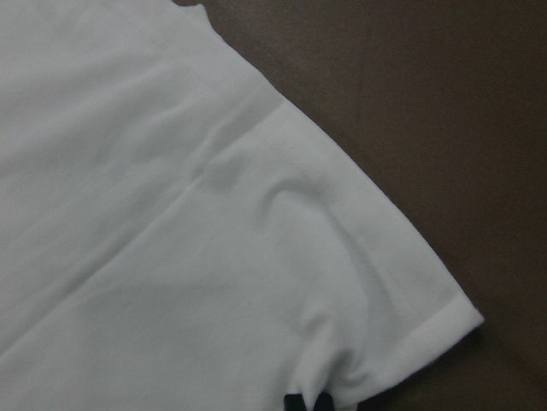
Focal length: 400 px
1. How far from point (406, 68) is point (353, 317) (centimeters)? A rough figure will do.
Roughly 12 centimeters in a straight line.
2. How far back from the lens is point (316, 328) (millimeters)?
Around 158 millimeters.
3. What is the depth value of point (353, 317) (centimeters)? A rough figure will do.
Close to 16 centimeters.
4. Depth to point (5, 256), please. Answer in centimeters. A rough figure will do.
Somewhere near 19 centimeters.
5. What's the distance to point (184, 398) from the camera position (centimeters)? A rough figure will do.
16 centimeters, roughly.
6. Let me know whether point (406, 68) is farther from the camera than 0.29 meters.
no
